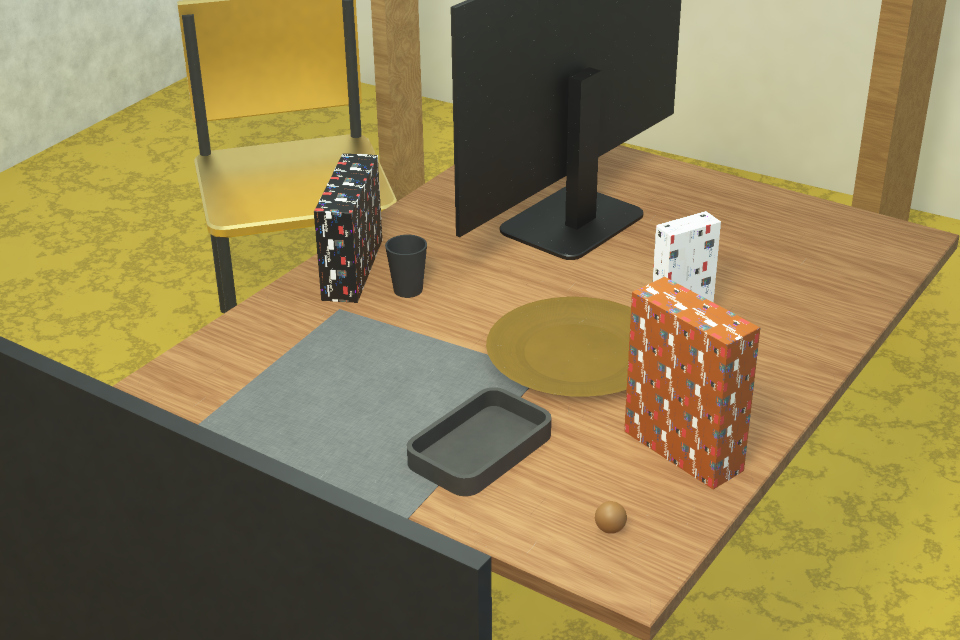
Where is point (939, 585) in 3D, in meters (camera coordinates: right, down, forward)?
(0.923, 0.533, 2.801)

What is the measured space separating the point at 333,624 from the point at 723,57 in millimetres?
3249

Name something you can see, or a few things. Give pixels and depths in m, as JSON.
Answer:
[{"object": "cup", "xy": [407, 264], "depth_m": 2.167}, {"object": "tray", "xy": [478, 441], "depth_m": 1.884}]

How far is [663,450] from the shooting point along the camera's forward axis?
185.0cm

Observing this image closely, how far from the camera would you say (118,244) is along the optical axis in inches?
158.54

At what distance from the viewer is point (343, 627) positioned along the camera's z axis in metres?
1.296

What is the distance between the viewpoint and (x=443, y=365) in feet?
6.706

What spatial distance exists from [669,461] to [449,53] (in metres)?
3.128

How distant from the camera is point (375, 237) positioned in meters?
2.304

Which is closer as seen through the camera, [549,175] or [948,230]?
[549,175]

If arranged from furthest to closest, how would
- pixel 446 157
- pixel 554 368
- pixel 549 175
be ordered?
pixel 446 157 > pixel 549 175 > pixel 554 368

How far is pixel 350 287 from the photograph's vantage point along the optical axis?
85.91 inches

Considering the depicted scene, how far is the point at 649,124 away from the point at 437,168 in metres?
1.985

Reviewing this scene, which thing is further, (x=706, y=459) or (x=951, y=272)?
(x=951, y=272)

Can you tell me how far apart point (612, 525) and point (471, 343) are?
478mm

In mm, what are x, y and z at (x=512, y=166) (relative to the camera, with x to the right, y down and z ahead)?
(51, -243, 2205)

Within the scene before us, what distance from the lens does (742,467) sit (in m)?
1.823

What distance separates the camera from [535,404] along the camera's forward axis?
6.262 feet
